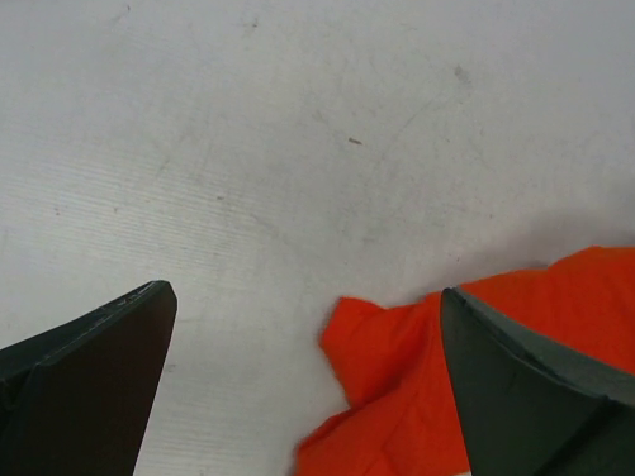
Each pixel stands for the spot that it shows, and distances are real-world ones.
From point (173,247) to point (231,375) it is 10.5 cm.
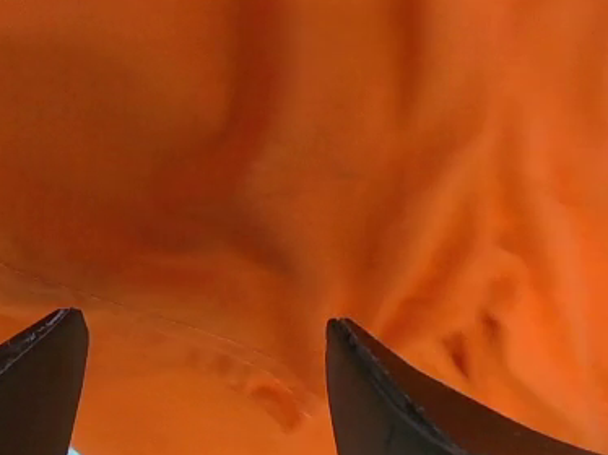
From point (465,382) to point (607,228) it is 6.5 cm.
